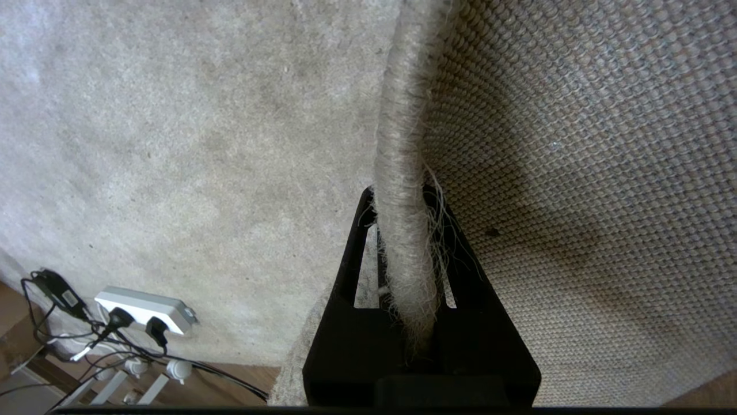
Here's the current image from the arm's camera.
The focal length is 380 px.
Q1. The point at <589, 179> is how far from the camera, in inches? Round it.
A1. roughly 7 in

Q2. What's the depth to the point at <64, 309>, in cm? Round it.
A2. roughly 77 cm

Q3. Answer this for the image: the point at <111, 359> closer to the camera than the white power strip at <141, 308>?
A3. no

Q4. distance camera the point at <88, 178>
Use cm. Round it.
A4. roughly 45 cm

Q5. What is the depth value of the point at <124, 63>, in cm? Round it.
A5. roughly 31 cm

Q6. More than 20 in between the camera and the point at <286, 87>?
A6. no

